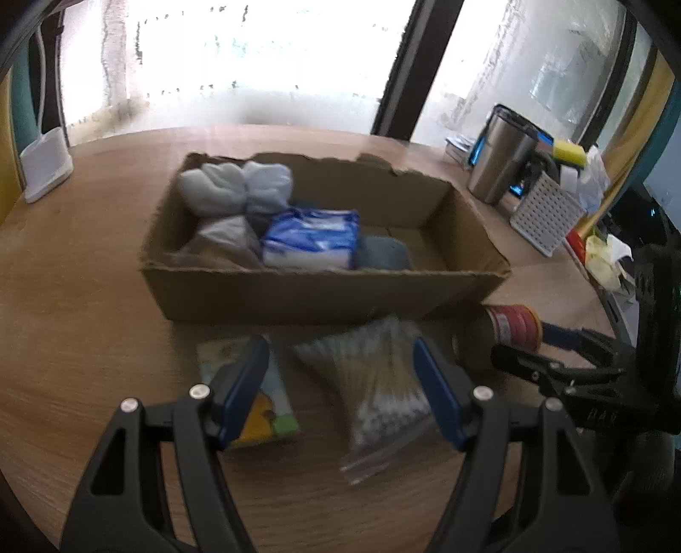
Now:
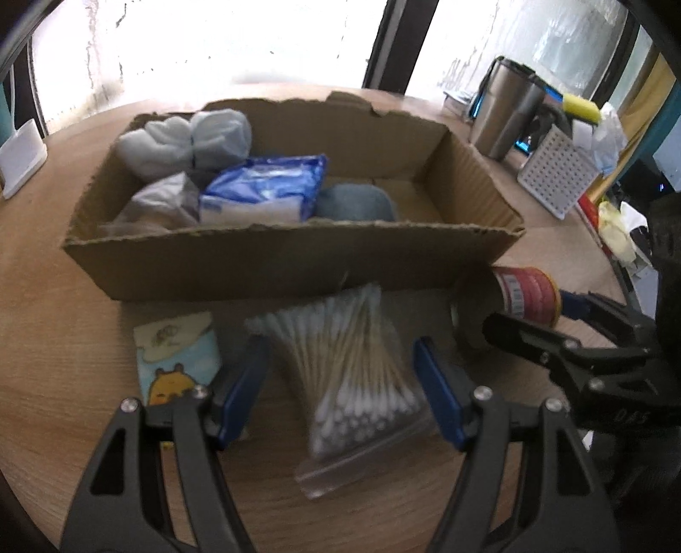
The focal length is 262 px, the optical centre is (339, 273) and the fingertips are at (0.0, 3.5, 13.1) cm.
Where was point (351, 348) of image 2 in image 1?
[380, 365]
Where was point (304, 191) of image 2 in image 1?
[350, 244]
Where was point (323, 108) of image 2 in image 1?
[353, 167]
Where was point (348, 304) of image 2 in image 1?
[375, 332]
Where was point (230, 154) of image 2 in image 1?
[280, 204]
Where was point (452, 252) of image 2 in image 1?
[454, 292]
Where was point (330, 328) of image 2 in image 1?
[363, 350]
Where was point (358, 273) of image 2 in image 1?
[382, 307]
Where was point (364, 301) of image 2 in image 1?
[387, 329]
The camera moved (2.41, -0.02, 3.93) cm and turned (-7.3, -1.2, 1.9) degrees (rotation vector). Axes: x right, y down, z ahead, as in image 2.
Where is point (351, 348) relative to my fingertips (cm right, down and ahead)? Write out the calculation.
In image 1: (380, 365)
Lens distortion: small
Without the rotation = (380, 365) rotated by (7.3, 1.2, -1.9) degrees = (387, 328)
Shift in x = 387 − 351 = 36 px
Pixels from centre = 387 − 339 = 48 px
Depth = (focal length × move right − pixels from centre × move ahead) / shift = (262 × 2.41 − 48 × 3.93) / 36 = (631.42 − 188.64) / 36 = 442.78 / 36 = 12.3 cm
Right of the camera = (x − centre x) × depth / focal length = (351 − 339) × 12.3 / 262 = 0.6 cm
Down from the camera = (y − centre y) × depth / focal length = (348 − 273) × 12.3 / 262 = 3.5 cm
From the fingertips = (right, down, depth) − fingertips = (0.6, 3.5, 12.3) − (0.0, 3.5, 13.1) = (0.6, 0.0, -0.8) cm
Between the fingers? yes
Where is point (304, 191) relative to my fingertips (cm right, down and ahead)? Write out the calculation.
In image 1: (350, 244)
Lens distortion: small
Without the rotation = (350, 244) rotated by (7.3, 1.2, -1.9) degrees = (354, 209)
Shift in x = 354 − 304 = 50 px
Pixels from centre = 354 − 339 = 15 px
Depth = (focal length × move right − pixels from centre × move ahead) / shift = (262 × 2.41 − 15 × 3.93) / 50 = (631.42 − 58.95) / 50 = 572.47 / 50 = 11.4 cm
Right of the camera ≈ -1.6 cm
Down from the camera ≈ -3.8 cm
From the fingertips = (right, down, depth) − fingertips = (-1.6, -3.8, 11.4) − (0.0, 3.5, 13.1) = (-1.6, -7.3, -1.7) cm
Between the fingers? no
